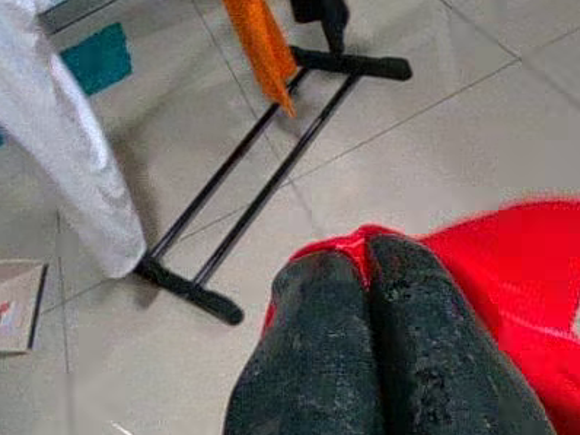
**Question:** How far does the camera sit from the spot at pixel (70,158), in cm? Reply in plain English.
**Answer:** In camera coordinates, the spot at pixel (70,158) has a depth of 87.0 centimetres.

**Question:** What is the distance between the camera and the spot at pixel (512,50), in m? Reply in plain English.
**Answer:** The depth of the spot at pixel (512,50) is 1.124 metres.

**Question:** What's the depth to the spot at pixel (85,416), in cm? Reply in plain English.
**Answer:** Seen from the camera, the spot at pixel (85,416) lies at a depth of 99.3 centimetres.

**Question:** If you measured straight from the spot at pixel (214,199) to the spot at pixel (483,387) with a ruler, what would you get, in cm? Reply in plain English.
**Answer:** A straight line from the spot at pixel (214,199) to the spot at pixel (483,387) would be 112.9 centimetres long.

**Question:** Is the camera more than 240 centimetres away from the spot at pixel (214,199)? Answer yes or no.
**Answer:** no

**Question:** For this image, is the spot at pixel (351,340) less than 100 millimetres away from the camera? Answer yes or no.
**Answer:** yes

